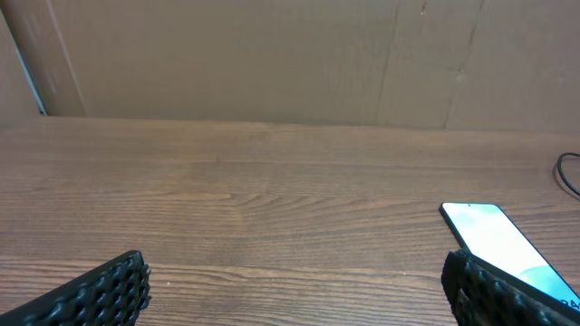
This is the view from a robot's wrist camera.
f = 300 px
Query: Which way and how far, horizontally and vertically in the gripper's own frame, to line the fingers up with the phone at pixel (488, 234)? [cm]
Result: right 22.7 centimetres, down 14.9 centimetres
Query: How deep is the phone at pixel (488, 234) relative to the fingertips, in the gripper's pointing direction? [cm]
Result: 19.5 centimetres
